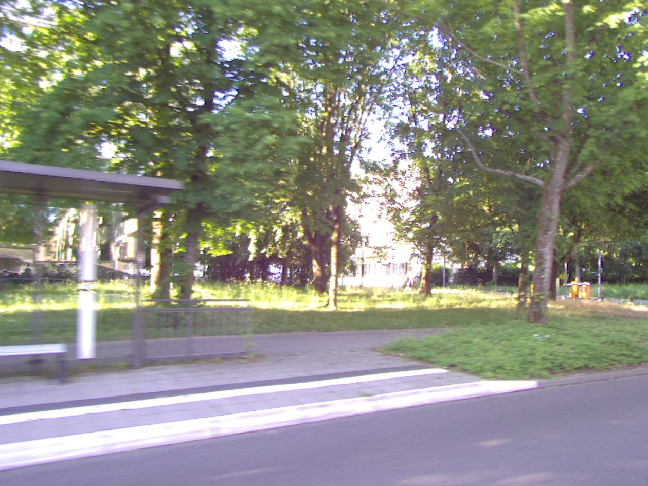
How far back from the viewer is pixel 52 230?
11807mm

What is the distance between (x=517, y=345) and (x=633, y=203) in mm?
17777

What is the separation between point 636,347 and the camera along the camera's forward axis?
31.6 feet

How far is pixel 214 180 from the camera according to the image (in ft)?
37.5

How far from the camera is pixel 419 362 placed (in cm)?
794

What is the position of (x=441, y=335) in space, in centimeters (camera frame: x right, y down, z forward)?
(220, 168, 959)

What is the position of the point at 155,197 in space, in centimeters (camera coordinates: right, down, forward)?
(-207, -53, 615)

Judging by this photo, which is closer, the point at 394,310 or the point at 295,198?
the point at 295,198

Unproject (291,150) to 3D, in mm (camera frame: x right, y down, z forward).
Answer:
(-595, -1577, 9143)

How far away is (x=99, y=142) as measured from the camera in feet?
32.6

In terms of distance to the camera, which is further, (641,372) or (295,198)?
(295,198)

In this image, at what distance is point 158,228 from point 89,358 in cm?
1000

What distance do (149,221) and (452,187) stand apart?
28.9 ft

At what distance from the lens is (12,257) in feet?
122

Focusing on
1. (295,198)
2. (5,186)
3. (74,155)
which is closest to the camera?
(5,186)

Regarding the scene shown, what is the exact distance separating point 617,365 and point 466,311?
8019mm

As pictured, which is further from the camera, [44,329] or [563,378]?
[44,329]

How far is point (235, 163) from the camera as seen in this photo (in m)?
9.22

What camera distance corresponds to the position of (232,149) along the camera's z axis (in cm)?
916

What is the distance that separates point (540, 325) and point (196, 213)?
772 cm

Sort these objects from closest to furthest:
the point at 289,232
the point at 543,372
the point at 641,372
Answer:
the point at 543,372 → the point at 641,372 → the point at 289,232

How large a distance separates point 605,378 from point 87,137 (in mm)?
10002

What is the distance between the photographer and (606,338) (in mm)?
9422
